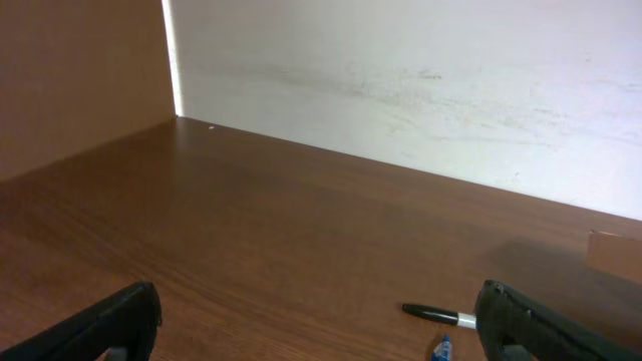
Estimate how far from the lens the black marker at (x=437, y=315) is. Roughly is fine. Approximately 31 centimeters.
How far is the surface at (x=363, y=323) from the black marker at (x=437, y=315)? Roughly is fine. Approximately 7 centimeters.
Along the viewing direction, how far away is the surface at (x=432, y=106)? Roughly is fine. Approximately 56 centimeters.
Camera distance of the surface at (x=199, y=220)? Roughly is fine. Approximately 42 centimeters.
